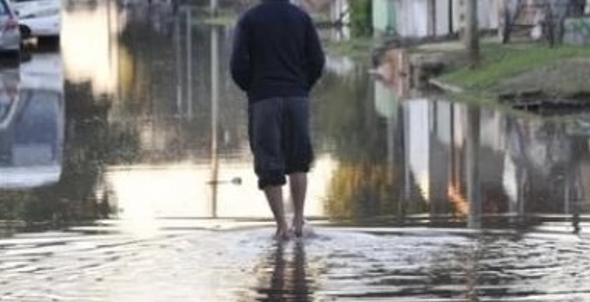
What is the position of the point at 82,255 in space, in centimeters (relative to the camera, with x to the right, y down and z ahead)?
(-134, 66, 1304)

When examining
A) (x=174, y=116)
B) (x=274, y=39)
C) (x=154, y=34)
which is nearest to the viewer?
(x=274, y=39)

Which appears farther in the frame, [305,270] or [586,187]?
[586,187]

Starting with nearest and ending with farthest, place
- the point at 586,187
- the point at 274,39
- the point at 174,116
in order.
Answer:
the point at 274,39
the point at 586,187
the point at 174,116

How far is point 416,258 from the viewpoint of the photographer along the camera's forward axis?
1252 centimetres

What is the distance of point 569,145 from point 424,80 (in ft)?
41.5

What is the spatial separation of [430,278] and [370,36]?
44884mm

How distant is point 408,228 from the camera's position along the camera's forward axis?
14.3m

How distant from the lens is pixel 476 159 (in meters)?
20.3

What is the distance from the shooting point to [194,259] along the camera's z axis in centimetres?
1268

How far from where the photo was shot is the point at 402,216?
15.3 meters

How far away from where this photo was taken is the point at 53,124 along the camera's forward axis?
26283 mm

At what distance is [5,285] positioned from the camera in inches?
461

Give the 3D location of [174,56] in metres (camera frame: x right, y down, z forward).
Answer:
(-2.79, -2.20, 47.98)

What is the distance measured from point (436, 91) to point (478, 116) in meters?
5.87

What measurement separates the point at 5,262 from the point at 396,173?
6.92 m

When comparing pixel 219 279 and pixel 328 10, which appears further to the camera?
pixel 328 10

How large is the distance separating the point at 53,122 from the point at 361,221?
39.8 ft

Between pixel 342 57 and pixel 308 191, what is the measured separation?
3003 cm

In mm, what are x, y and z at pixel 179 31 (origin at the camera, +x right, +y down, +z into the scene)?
(-3761, -3886, 67297)

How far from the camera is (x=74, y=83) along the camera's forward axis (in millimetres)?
36078

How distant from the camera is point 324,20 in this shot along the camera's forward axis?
229 feet

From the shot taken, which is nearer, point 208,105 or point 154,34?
point 208,105
